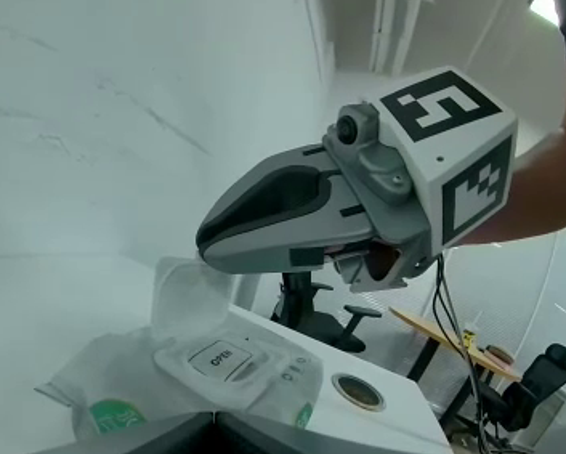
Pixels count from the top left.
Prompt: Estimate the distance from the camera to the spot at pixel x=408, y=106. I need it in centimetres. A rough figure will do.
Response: Approximately 14 centimetres.

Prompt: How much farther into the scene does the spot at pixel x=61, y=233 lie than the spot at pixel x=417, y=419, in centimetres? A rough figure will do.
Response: 8 centimetres.

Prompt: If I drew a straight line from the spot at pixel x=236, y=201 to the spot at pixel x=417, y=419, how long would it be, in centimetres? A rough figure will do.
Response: Somewhere around 31 centimetres.

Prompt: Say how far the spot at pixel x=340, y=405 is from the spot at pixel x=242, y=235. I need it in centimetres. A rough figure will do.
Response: Estimated: 20 centimetres.

